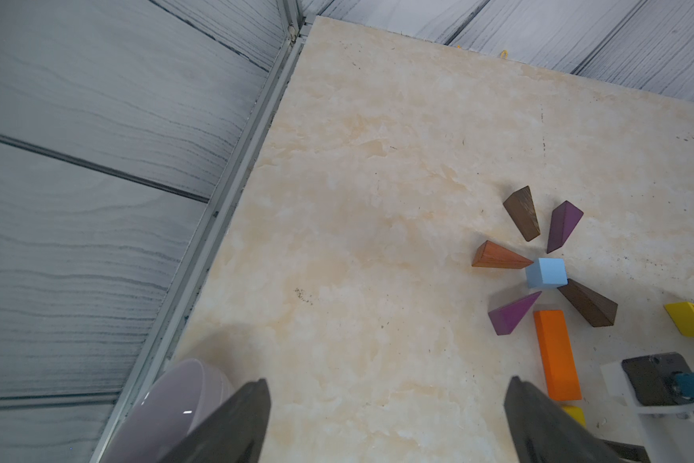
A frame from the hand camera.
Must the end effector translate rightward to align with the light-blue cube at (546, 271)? Yes
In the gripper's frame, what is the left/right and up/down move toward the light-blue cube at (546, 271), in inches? You'd move 7.6 inches to the right and 3.2 inches down.
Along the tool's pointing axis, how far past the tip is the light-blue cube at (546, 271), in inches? Looks like 7.7 inches.
